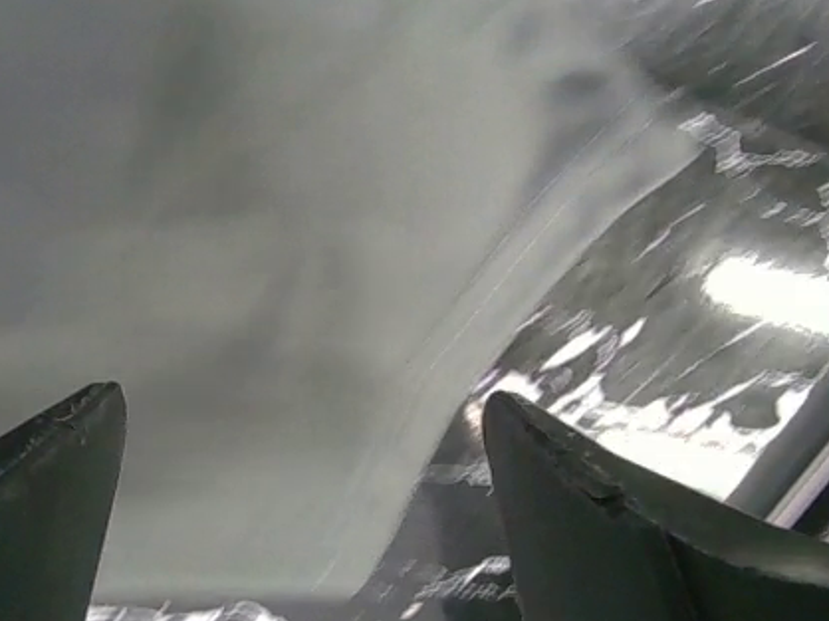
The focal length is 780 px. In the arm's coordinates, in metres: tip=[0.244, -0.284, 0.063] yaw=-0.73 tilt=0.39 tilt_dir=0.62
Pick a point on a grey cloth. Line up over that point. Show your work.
Grey cloth: at (185, 116)
Going straight down, the gripper lands at: (288, 294)
Error right in the image ≈ -0.023 m
Error up in the image ≈ 0.045 m
Image right, in the arm's axes = (cos(yaw), sin(yaw)) = (cos(-0.73), sin(-0.73)) = (0.745, -0.667)
Image up, in the arm's axes = (-sin(yaw), cos(yaw)) = (0.667, 0.745)
Move = error right * image right + error up * image up = -0.023 * (0.745, -0.667) + 0.045 * (0.667, 0.745) = (0.013, 0.049) m
Goal = tip + move = (0.244, -0.284) + (0.013, 0.049) = (0.257, -0.235) m
Length of the move = sqrt(0.013^2 + 0.049^2) = 0.051 m
Lined up before moving (within 0.02 m)? 0.051 >= 0.02, so no
